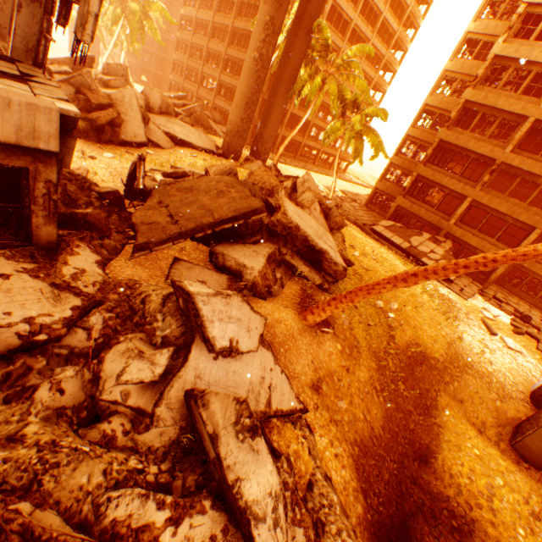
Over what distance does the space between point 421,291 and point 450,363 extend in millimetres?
3752

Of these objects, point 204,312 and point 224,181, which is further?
point 224,181

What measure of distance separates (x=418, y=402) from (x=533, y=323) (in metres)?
15.4

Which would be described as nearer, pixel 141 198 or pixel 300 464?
pixel 300 464

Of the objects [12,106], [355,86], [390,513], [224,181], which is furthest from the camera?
[355,86]

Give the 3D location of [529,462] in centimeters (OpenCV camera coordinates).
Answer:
(990, 734, 1038)

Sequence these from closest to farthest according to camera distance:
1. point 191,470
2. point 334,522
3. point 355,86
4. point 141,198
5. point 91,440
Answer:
point 91,440 < point 191,470 < point 334,522 < point 141,198 < point 355,86

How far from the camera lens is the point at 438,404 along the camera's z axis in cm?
1110

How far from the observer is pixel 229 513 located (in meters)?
3.26

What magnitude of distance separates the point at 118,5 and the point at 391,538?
41.6 m

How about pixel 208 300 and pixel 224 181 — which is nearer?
pixel 208 300

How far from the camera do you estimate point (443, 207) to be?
3578 centimetres

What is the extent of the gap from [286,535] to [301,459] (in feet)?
6.21

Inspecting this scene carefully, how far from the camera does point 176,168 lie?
13.7 meters

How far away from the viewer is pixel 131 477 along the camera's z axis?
3.16 m

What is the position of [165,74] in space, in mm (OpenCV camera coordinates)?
(-21715, -40377, 55812)

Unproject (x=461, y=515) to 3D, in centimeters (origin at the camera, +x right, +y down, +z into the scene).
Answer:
(556, 714, 792)

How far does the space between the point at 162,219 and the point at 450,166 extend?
164 ft

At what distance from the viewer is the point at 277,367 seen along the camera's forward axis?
539 centimetres

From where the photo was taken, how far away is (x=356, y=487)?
582 cm

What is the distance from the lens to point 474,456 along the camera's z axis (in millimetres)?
9656

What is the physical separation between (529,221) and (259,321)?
23.8 meters

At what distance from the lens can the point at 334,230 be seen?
1412 centimetres
